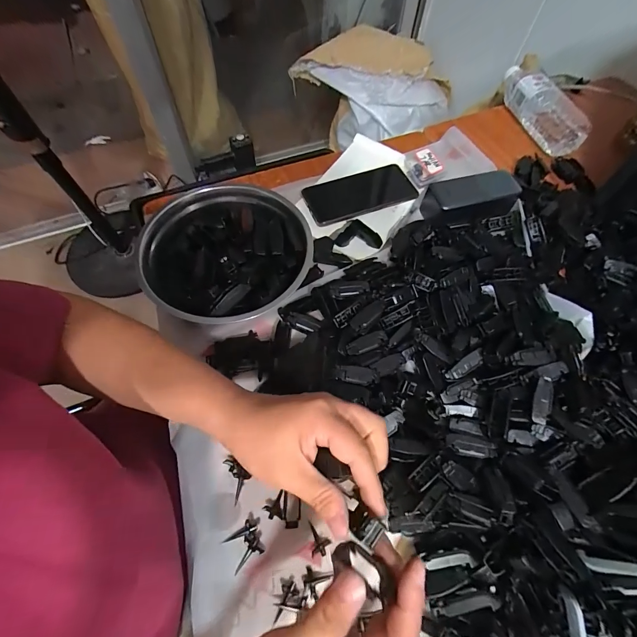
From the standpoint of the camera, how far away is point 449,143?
0.55 metres

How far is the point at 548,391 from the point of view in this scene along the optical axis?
13.18 inches

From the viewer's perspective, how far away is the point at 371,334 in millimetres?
377

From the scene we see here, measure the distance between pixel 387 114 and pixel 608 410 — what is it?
3.314 feet

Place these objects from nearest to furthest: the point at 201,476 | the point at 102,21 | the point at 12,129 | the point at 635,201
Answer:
the point at 201,476 < the point at 635,201 < the point at 12,129 < the point at 102,21

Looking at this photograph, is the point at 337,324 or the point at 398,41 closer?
the point at 337,324

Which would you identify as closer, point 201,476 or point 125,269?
point 201,476

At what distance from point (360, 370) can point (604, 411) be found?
254 millimetres

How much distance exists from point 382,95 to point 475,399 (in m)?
0.98

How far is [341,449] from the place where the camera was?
0.21 m

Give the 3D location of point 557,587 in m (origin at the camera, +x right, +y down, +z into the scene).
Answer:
(0.189, 0.212, 0.267)

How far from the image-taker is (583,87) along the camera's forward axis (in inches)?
25.32

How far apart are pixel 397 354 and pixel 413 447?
100 mm

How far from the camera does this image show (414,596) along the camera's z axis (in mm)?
174

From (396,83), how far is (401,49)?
10.4 cm

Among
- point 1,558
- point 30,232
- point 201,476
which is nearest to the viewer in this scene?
point 1,558

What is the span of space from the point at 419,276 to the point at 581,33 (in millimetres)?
981

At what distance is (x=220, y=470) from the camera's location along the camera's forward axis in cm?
34.5

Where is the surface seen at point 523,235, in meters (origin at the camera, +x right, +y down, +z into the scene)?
(0.284, -0.116, 0.463)

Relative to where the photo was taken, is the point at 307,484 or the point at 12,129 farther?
the point at 12,129

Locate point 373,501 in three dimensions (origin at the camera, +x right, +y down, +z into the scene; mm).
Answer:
(34, 113, 209)

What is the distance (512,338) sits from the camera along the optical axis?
0.37 metres

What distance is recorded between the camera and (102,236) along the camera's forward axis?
1.03 m
